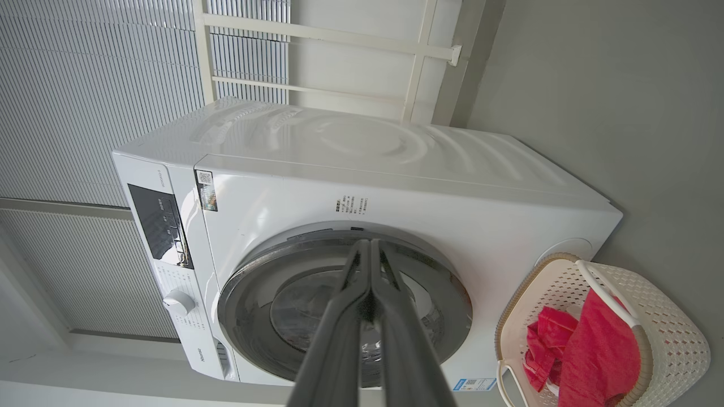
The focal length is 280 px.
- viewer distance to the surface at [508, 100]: 88cm.
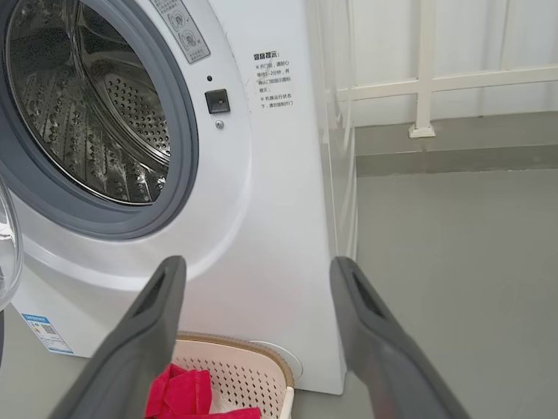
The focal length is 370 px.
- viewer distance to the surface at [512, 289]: 73cm.
